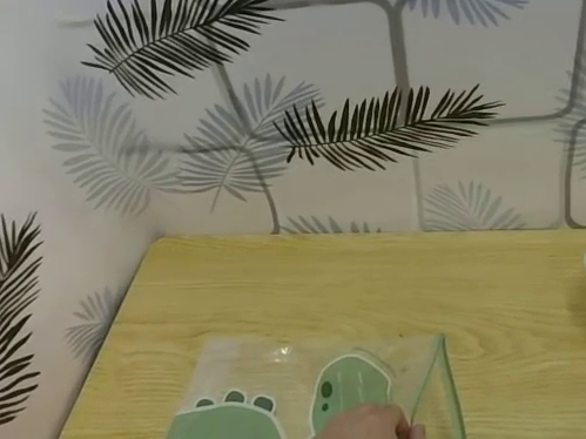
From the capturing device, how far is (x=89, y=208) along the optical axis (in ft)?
2.580

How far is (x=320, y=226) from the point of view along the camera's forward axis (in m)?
0.873

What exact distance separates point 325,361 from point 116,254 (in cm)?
32.7

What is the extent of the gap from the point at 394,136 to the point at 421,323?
251 mm

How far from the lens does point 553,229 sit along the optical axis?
788 mm

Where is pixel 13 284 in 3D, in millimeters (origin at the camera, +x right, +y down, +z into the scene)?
(-283, 70, 697)

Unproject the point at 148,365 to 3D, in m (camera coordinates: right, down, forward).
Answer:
(-0.165, 0.187, 0.784)

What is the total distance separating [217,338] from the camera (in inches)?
31.06

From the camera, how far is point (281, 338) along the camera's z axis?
76.4 centimetres

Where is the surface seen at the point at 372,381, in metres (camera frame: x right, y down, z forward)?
(0.086, 0.185, 0.654)

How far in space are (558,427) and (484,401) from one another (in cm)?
7.8

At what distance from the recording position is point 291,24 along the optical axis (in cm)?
60.3

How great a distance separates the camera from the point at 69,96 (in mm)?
709

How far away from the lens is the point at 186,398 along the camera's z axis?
2.405 feet

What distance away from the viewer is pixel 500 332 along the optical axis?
0.701m
